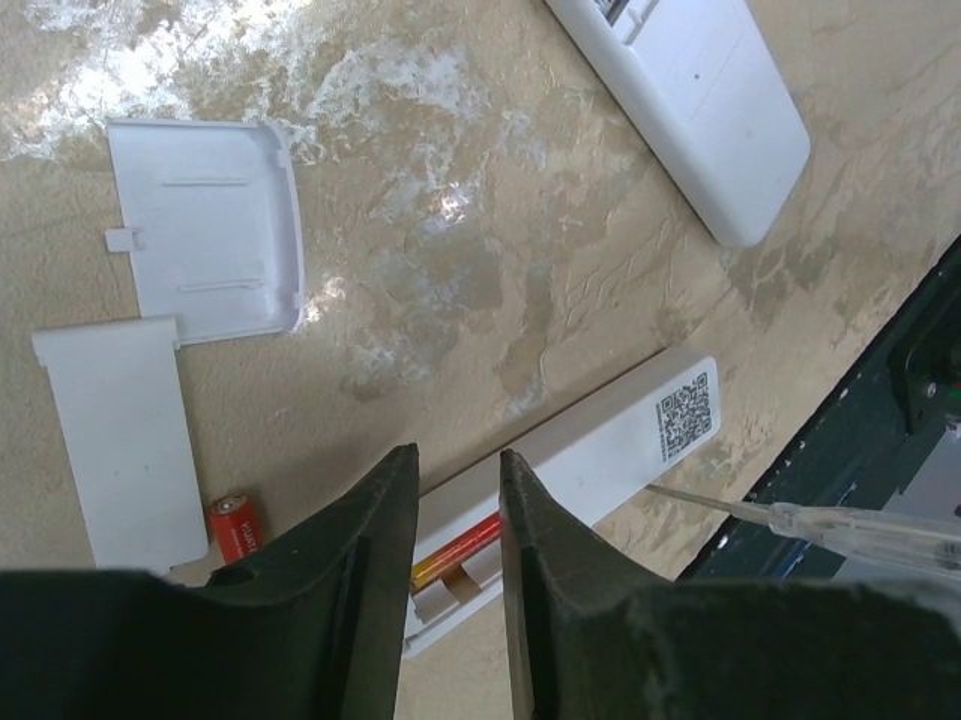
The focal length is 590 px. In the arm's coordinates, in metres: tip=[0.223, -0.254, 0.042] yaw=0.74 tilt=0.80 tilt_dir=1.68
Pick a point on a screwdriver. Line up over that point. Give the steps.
Screwdriver: pixel (873, 536)
Spot straight below the gripper: (405, 426)
Offset right in the image ≈ 0.071 m
Offset up in the image ≈ -0.011 m
Image right, in the arm's axes = (cos(yaw), sin(yaw)) = (cos(0.74), sin(0.74)) = (0.738, 0.674)
Image up, in the arm's axes = (-sin(yaw), cos(yaw)) = (-0.674, 0.738)
Move = offset right · image right + offset up · image up = 0.071 · (0.738, 0.674) + (-0.011) · (-0.674, 0.738) = (0.060, 0.040) m
Goal = tip + move = (0.223, -0.254) + (0.060, 0.040) = (0.283, -0.214) m
Length of the move = √(0.060² + 0.040²) = 0.072 m
Lined up already (within 0.02 m)? 0.072 ≥ 0.02, so no
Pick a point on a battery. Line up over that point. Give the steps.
Battery: pixel (231, 513)
Spot straight below the gripper: (405, 426)
Offset right in the image ≈ -0.050 m
Offset up in the image ≈ -0.012 m
Image right, in the arm's axes = (cos(yaw), sin(yaw)) = (cos(0.74), sin(0.74)) = (0.738, 0.674)
Image up, in the arm's axes = (-sin(yaw), cos(yaw)) = (-0.674, 0.738)
Move = offset right · image right + offset up · image up = -0.050 · (0.738, 0.674) + (-0.012) · (-0.674, 0.738) = (-0.029, -0.043) m
Goal = tip + move = (0.223, -0.254) + (-0.029, -0.043) = (0.194, -0.297) m
Length of the move = √((-0.029)² + (-0.043)²) = 0.052 m
Lined up already (within 0.02 m)? 0.052 ≥ 0.02, so no
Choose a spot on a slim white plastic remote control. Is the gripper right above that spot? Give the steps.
Slim white plastic remote control: pixel (688, 68)
Spot straight below the gripper: (405, 426)
Offset right in the image ≈ 0.090 m
Offset up in the image ≈ 0.107 m
Image right, in the arm's axes = (cos(yaw), sin(yaw)) = (cos(0.74), sin(0.74)) = (0.738, 0.674)
Image up, in the arm's axes = (-sin(yaw), cos(yaw)) = (-0.674, 0.738)
Move = offset right · image right + offset up · image up = 0.090 · (0.738, 0.674) + 0.107 · (-0.674, 0.738) = (-0.006, 0.140) m
Goal = tip + move = (0.223, -0.254) + (-0.006, 0.140) = (0.217, -0.114) m
Length of the move = √((-0.006)² + 0.140²) = 0.140 m
Lined up (within 0.02 m)? 0.140 ≥ 0.02, so no
